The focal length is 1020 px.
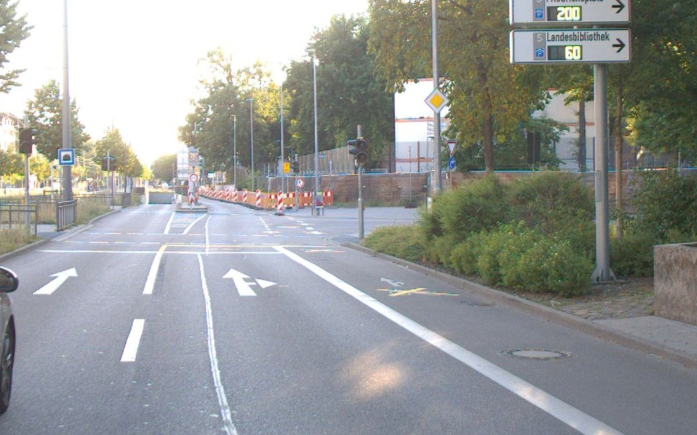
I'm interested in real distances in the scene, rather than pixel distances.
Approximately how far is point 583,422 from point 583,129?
72717mm

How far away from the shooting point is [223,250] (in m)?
26.1

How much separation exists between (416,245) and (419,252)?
495 mm

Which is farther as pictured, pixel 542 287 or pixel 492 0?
pixel 492 0

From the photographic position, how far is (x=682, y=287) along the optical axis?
37.6 feet

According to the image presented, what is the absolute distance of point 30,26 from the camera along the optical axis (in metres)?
21.7

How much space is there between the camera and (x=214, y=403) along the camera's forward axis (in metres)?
7.38

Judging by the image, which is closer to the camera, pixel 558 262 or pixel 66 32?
pixel 558 262

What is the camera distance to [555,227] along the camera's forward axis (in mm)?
17824

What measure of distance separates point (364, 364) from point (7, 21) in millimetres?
15307

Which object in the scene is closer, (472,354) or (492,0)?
(472,354)

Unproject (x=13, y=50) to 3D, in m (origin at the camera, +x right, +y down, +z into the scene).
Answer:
(-7.00, -3.33, 21.14)

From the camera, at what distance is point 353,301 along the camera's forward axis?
14.6m

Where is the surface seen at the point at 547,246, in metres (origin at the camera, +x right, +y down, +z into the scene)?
(2.84, 0.40, 14.67)

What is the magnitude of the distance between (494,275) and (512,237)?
4.33 feet

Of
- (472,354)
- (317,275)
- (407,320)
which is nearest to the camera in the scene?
(472,354)

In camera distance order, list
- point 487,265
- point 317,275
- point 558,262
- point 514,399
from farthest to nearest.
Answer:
1. point 317,275
2. point 487,265
3. point 558,262
4. point 514,399

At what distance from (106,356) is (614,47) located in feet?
31.1

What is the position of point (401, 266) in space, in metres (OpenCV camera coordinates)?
(1.09, 0.95, 20.94)

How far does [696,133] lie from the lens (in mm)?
32149

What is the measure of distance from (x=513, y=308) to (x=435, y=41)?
467 inches

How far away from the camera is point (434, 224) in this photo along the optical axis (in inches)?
837

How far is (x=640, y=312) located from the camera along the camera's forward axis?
40.4 feet
